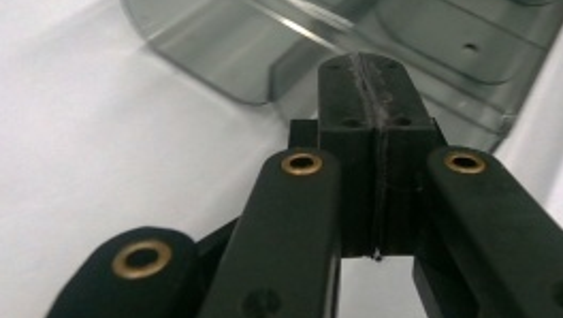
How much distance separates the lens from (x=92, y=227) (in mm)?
128

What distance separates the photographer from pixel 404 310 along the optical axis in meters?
0.12

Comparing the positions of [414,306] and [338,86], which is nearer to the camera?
[338,86]

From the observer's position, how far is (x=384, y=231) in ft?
0.28

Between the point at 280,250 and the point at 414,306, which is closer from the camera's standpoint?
the point at 280,250

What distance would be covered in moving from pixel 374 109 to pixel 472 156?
0.02 m

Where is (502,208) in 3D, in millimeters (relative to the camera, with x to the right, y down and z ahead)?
(32, 7, 64)

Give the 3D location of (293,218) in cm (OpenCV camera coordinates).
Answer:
(0.2, 0.8, 6.5)

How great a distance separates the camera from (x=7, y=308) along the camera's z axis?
116 mm

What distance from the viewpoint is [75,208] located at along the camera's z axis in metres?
0.13

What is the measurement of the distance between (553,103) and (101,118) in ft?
0.51

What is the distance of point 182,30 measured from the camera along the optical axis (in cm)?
14.2

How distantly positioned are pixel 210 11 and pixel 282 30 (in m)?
0.02

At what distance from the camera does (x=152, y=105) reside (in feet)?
0.49

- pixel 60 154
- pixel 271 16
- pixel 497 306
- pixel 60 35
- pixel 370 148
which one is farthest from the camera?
pixel 60 35

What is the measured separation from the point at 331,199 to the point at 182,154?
0.08 m

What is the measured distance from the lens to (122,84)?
15.4 centimetres

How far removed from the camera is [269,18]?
11.2cm

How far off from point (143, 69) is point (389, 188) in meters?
0.10

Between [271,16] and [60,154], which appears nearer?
[271,16]

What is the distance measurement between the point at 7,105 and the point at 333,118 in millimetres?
111

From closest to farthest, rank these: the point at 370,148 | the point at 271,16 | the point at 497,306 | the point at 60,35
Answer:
the point at 497,306, the point at 370,148, the point at 271,16, the point at 60,35

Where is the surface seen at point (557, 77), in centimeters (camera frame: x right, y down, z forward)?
(10.7, -3.1, 16.7)
